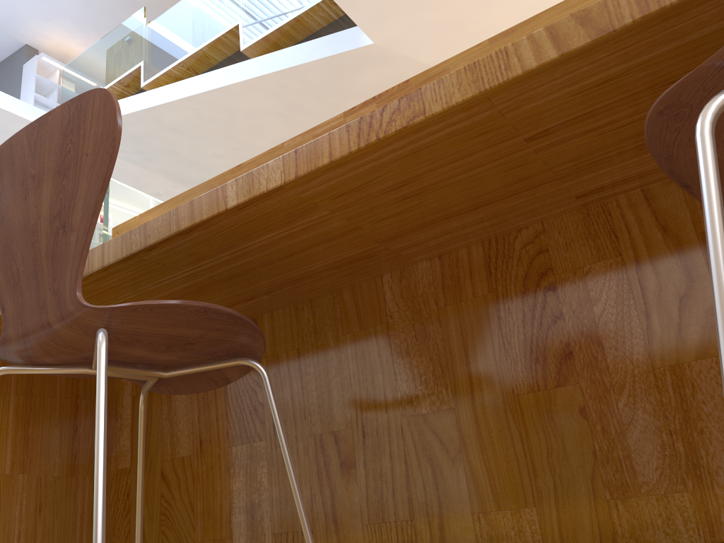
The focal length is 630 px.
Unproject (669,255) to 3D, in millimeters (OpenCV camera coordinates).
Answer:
(502, -26, 1021)

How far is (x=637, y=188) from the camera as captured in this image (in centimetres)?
107

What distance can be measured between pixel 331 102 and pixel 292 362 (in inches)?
201

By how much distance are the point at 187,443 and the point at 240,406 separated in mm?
194

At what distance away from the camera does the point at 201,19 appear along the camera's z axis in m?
6.54

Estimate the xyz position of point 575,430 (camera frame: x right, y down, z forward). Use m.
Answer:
(0.35, 0.26, 1.04)

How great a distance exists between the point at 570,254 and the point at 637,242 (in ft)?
0.36

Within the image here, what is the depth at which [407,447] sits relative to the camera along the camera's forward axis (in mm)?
1204

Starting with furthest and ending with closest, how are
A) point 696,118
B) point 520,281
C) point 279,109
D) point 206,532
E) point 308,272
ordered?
point 279,109 > point 206,532 > point 308,272 > point 520,281 > point 696,118

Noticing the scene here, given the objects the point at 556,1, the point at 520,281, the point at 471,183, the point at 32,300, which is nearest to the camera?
the point at 32,300

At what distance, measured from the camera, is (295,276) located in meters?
1.28

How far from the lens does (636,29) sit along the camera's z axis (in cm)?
68

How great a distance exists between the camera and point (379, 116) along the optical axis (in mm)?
841

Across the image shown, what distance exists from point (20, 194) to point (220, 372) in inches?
16.1

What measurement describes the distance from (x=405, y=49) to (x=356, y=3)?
28.1 inches

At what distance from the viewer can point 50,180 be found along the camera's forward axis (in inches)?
34.2

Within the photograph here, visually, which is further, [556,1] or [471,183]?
[556,1]

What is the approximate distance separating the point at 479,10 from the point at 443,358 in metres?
4.18

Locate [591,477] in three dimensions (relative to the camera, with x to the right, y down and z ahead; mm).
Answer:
(370, 332, 1010)

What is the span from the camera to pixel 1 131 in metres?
7.52

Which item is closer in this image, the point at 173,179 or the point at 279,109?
the point at 279,109

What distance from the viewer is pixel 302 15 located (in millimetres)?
5701

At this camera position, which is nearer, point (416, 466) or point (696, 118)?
point (696, 118)
